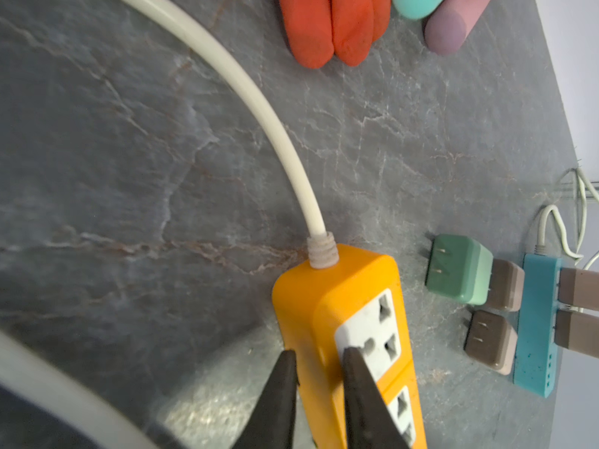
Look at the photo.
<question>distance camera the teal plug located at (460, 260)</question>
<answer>0.171 m.</answer>
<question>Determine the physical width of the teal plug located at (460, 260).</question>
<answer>Approximately 0.047 m.</answer>
